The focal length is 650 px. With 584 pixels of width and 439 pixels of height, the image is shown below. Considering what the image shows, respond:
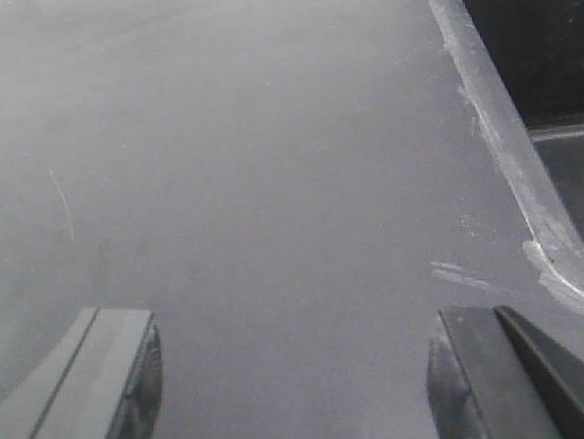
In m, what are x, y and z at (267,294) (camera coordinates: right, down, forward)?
(-0.013, 0.039, 0.348)

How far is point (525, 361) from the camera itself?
0.340 ft

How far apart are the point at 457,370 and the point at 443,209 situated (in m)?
0.28

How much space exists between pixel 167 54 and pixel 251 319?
0.25 metres

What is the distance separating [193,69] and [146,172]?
10.7 centimetres

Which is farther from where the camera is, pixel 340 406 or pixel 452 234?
pixel 452 234

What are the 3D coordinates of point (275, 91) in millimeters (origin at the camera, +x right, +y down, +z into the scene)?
(-12, -91, 458)

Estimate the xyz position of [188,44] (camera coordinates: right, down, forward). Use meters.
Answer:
(-0.082, -0.138, 0.507)

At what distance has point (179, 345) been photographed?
334 mm

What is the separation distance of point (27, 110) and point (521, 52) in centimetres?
50.9

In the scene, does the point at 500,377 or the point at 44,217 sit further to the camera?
the point at 44,217

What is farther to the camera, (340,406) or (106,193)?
(106,193)

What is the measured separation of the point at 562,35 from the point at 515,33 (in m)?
0.05

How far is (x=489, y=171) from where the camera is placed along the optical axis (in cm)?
38.8

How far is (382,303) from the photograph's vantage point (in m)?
0.34

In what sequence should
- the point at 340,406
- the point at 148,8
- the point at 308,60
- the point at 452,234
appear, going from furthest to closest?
the point at 148,8 > the point at 308,60 > the point at 452,234 > the point at 340,406

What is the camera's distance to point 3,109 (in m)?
0.47

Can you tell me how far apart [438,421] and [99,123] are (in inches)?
15.12

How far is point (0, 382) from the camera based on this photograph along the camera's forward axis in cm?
33.1

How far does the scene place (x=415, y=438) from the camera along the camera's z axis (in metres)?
0.29

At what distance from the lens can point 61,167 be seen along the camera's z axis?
42.9 centimetres

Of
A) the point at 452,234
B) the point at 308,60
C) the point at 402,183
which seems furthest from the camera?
the point at 308,60

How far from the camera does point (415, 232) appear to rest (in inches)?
14.32
